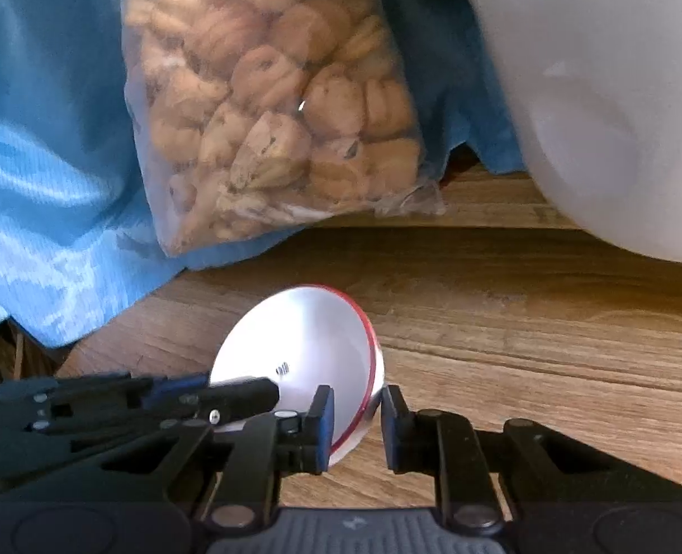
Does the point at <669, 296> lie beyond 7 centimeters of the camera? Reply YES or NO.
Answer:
YES.
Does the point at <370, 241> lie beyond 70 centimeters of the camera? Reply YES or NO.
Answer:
NO.
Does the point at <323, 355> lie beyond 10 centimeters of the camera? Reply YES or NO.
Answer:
YES.
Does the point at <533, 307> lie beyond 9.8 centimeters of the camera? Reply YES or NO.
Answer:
YES.
